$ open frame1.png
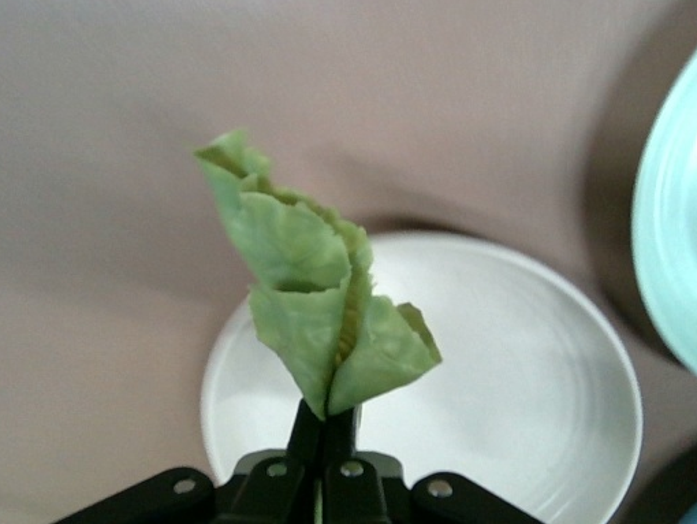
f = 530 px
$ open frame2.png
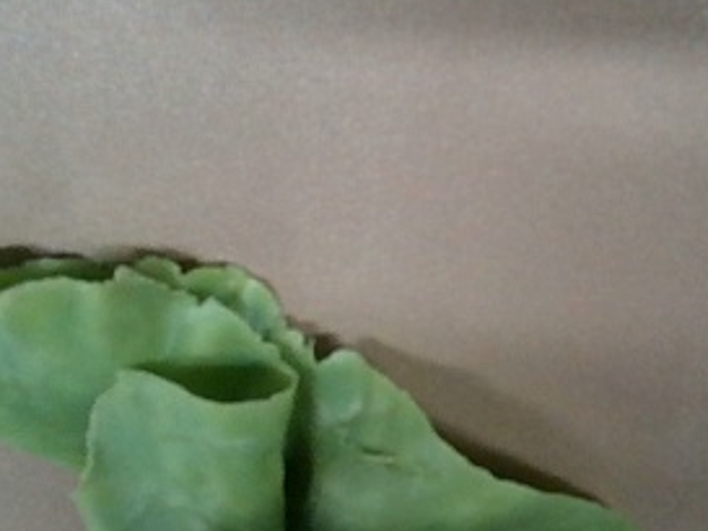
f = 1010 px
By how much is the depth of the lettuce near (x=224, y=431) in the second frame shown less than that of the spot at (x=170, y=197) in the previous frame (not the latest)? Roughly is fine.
119 mm.
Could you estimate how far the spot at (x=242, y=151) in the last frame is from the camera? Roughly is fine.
129 mm.
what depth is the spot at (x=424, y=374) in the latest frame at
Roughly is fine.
137 mm.
